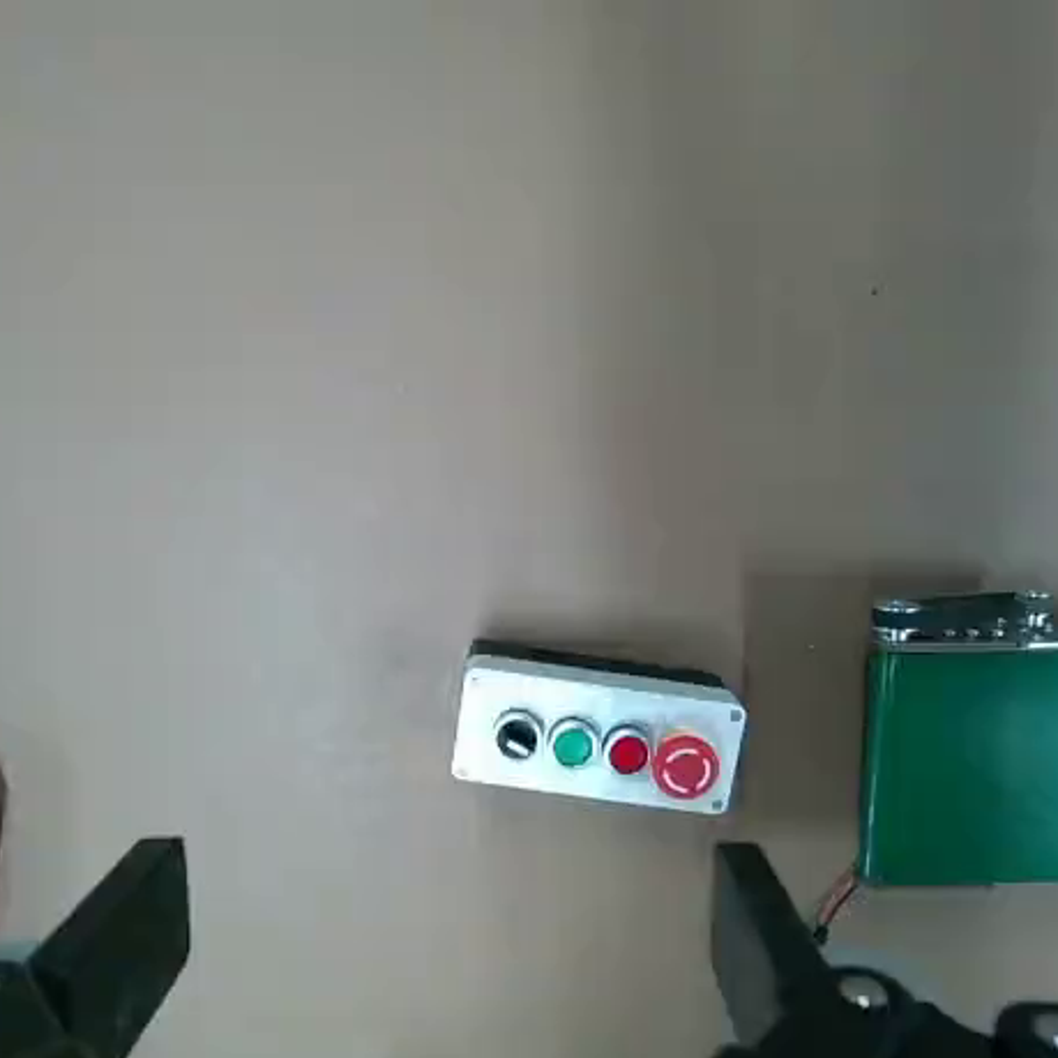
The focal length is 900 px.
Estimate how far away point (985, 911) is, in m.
0.630
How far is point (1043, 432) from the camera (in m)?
0.574
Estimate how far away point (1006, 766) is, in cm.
54.2
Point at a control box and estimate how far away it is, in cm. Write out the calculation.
Pixel: (563, 724)
Opposite edges: (459, 708), (742, 749)
Span in the image = sqrt((742 - 459)**2 + (749 - 708)**2) = 286 px
Actual span ~ 17.2 cm
Distance = focal length * actual span / span in the image = 900 * 17.2 / 286 = 54.1 cm
